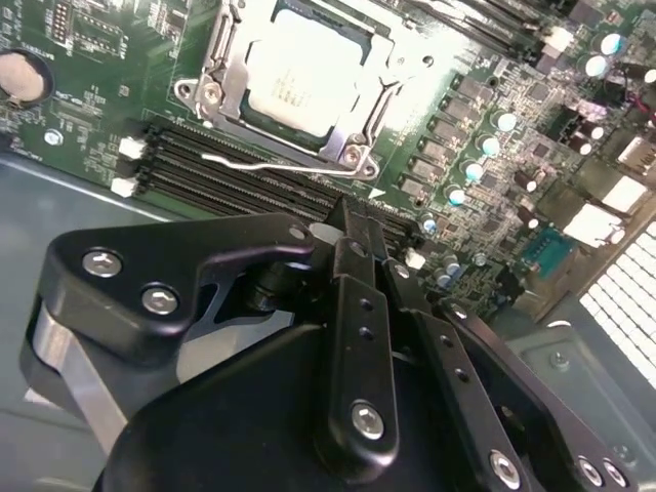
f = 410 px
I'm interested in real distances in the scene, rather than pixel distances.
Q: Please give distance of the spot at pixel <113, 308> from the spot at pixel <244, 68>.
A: ~13.7 centimeters.
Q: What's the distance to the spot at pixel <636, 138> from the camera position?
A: ~18.2 centimeters.
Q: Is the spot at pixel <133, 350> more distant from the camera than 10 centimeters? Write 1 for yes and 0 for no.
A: 0
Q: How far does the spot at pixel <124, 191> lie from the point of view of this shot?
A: ~18.9 centimeters.
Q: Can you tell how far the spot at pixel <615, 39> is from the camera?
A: ~16.7 centimeters.
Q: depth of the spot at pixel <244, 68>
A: ~17.2 centimeters.
